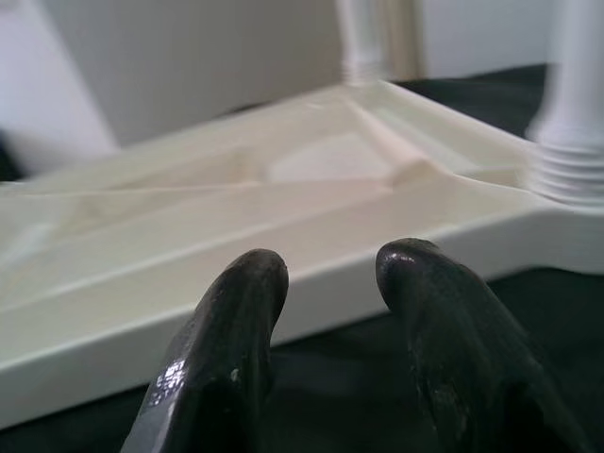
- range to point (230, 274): 8.0 centimeters
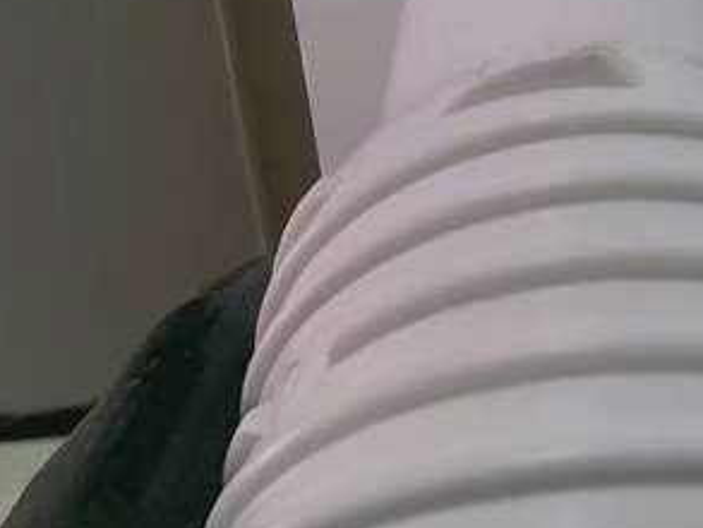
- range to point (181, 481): 6.6 centimeters
